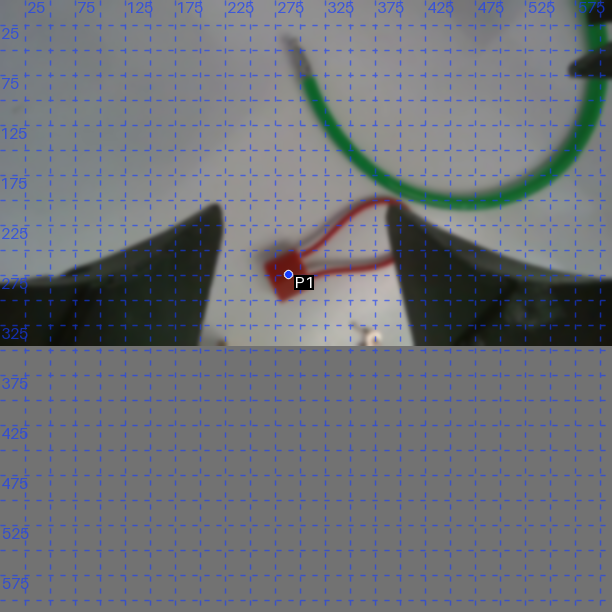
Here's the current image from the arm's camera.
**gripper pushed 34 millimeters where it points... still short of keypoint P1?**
no

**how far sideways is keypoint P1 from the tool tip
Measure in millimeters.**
14 millimeters to the left

